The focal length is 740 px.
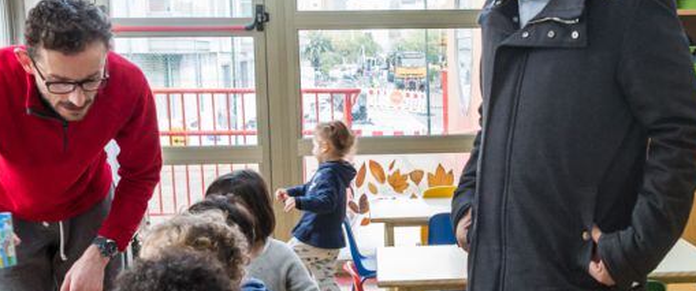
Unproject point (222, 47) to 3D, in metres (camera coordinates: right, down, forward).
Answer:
(-0.67, -0.54, 4.19)

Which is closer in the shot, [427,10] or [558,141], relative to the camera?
[558,141]

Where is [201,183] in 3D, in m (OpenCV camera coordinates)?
(-0.84, 0.22, 4.62)

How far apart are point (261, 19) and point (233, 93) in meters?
0.45

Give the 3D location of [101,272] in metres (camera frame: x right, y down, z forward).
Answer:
(-0.56, 0.30, 1.86)

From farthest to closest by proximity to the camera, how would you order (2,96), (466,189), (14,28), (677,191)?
(14,28) → (2,96) → (466,189) → (677,191)

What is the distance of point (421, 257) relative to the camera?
2624 mm

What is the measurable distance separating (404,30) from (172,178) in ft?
5.22

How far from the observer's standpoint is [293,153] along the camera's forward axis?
166 inches

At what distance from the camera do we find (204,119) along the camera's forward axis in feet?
14.3

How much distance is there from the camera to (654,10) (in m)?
1.11

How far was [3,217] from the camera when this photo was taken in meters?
1.59

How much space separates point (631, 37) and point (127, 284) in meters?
0.87

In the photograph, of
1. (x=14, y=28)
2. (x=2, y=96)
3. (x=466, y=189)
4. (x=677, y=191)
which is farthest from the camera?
(x=14, y=28)

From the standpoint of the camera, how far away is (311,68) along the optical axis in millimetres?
4176

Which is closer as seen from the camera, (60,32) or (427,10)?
(60,32)

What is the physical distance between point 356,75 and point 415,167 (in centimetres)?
62

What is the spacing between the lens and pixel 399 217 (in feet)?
10.9

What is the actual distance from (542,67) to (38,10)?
1.09 m

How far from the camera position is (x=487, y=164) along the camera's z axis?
1271 millimetres

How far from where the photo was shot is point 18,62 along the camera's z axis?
185 centimetres

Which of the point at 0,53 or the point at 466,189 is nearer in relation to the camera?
the point at 466,189

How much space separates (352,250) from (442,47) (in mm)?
1474
